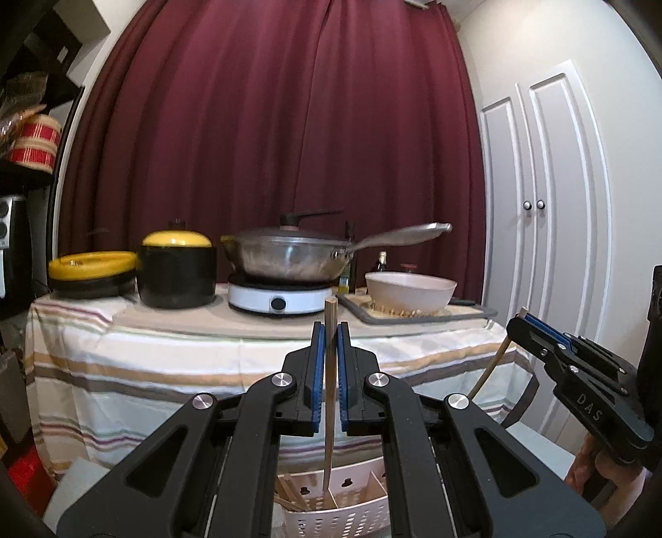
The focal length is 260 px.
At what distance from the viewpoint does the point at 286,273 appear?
490 millimetres

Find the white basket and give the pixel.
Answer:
(344, 517)

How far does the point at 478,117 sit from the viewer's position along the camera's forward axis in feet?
3.148

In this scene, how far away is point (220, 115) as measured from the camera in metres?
0.772

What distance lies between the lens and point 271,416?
63 mm

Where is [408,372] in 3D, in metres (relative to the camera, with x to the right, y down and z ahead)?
(0.141, 0.190, 0.424)

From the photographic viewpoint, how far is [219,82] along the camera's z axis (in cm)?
74.2

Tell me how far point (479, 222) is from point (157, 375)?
3.654 ft

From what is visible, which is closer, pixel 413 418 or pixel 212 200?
pixel 413 418

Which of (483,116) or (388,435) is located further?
(483,116)

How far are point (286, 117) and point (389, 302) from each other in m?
0.758

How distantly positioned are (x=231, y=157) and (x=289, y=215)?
1.406 ft

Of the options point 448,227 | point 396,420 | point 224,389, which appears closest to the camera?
point 396,420

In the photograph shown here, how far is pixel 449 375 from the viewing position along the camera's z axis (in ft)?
1.492

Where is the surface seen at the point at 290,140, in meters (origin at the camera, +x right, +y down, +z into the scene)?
(-0.150, -0.464, 0.837)

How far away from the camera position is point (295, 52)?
2.522 feet

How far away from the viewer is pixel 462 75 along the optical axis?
0.823 meters

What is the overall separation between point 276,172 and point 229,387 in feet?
2.462
